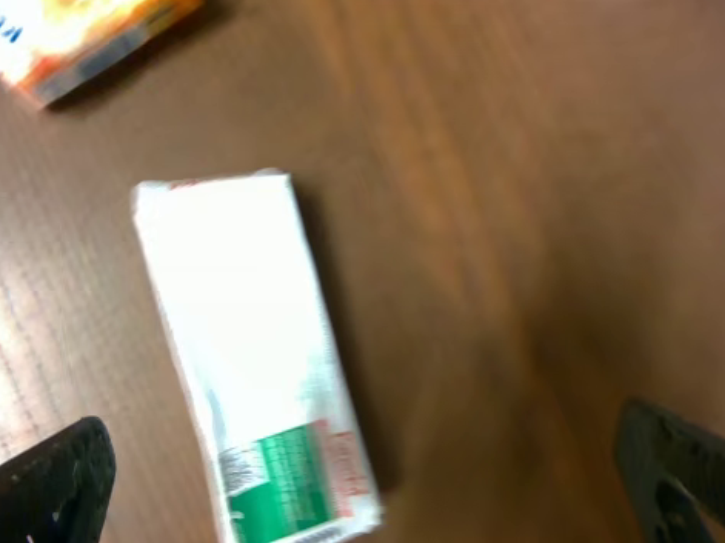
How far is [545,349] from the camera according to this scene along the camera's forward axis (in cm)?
21.4

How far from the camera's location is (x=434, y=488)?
19.7 cm

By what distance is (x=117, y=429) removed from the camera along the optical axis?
0.175 m

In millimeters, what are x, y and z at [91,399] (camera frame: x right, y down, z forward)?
(-96, 46, 175)

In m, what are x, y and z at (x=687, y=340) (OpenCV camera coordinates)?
(0.148, 0.032, 0.230)

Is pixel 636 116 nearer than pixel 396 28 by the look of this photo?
No

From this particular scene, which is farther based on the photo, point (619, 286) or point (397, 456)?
point (619, 286)

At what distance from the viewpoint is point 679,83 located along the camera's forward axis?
0.800 ft

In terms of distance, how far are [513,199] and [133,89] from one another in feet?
0.529

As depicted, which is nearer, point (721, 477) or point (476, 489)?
point (721, 477)

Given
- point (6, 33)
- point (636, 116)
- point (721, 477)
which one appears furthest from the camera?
point (636, 116)

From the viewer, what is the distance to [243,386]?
0.526ft

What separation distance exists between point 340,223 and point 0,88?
136 millimetres

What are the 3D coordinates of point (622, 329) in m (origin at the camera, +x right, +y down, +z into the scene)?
(0.115, 0.026, 0.223)

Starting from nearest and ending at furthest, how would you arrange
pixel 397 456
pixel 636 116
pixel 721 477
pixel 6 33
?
pixel 721 477
pixel 6 33
pixel 397 456
pixel 636 116

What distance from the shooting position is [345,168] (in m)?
0.204

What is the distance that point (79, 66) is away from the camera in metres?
0.167

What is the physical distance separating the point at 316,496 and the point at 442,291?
92mm

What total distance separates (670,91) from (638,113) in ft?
0.075

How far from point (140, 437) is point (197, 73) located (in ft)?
0.460

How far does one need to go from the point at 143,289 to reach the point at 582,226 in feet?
0.610

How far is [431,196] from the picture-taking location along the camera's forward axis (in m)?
0.211

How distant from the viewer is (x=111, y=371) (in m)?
0.177
